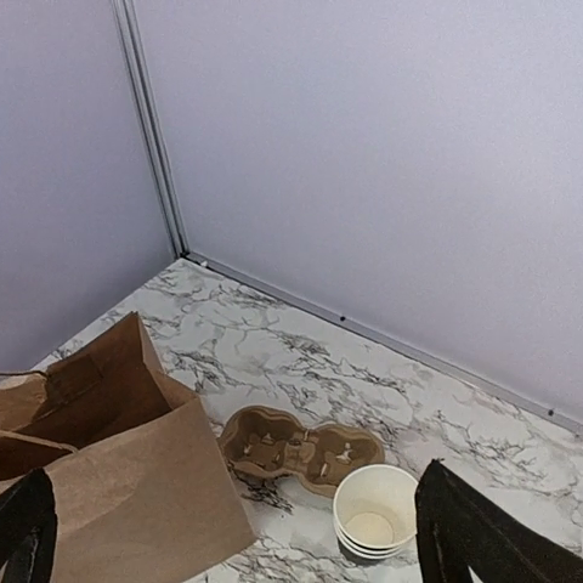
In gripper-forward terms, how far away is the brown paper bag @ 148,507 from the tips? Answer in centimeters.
12.8 centimeters along the approach axis.

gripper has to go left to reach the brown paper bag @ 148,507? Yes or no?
Yes

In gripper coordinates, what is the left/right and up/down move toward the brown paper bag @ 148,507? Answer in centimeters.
Move the gripper 6.5 centimeters left and 19.5 centimeters down.

